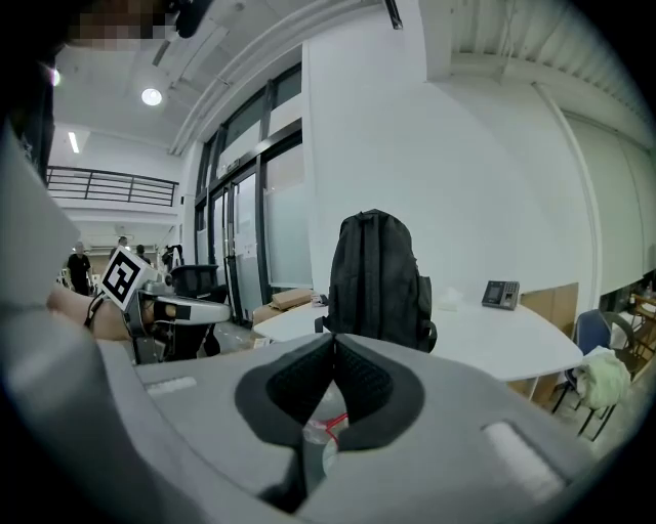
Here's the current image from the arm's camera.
pixel (221,197) to pixel (231,183) straight line (m) = 0.4
pixel (221,197) camera range (m) = 2.4
pixel (313,293) distance to camera (m) = 1.1
pixel (231,183) depth (m) = 2.2
